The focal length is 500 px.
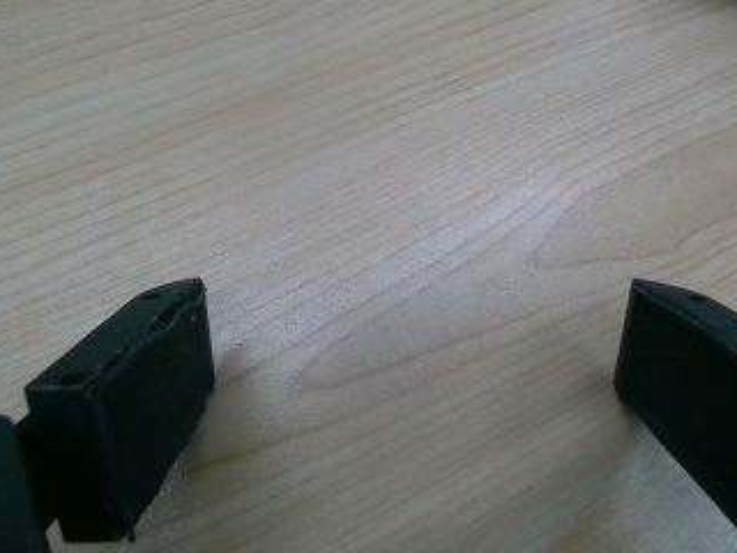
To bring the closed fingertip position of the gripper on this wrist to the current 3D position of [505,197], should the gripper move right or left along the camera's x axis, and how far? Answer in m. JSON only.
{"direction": "right", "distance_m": 0.026}

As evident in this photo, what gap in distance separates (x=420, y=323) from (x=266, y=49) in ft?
0.325

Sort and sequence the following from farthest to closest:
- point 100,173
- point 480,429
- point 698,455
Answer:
point 100,173
point 480,429
point 698,455

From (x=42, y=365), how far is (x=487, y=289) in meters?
0.100

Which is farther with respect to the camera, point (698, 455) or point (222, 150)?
point (222, 150)

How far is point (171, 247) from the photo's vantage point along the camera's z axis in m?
0.121

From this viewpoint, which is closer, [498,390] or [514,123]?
[498,390]

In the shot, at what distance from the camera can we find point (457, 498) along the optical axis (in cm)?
9.6

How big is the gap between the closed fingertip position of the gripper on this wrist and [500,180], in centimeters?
4.4

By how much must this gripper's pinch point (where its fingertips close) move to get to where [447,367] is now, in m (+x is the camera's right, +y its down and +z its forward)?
(0.008, 0.012, -0.006)

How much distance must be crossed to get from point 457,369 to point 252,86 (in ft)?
0.326

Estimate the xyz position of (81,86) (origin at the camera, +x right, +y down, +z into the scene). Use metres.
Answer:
(-0.084, -0.056, 0.145)

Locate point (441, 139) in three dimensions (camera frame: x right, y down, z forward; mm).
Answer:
(20, -37, 136)

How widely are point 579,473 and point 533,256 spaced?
0.049 m

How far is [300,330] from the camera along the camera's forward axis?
111 mm

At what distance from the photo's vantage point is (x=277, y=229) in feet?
0.404

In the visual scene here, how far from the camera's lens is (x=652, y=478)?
98mm

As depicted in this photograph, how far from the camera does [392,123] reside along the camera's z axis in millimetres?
139

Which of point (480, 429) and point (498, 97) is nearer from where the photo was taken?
point (480, 429)

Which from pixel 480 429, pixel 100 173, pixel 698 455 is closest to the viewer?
pixel 698 455

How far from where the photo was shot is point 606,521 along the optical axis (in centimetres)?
9.5

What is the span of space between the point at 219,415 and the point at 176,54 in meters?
0.111

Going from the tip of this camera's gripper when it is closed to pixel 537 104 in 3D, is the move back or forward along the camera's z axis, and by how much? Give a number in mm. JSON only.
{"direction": "forward", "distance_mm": 29}

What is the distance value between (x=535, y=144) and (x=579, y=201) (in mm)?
21

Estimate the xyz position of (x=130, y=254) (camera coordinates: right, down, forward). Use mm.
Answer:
(-57, -5, 120)

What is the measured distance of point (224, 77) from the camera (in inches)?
5.78

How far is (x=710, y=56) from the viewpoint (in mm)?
152
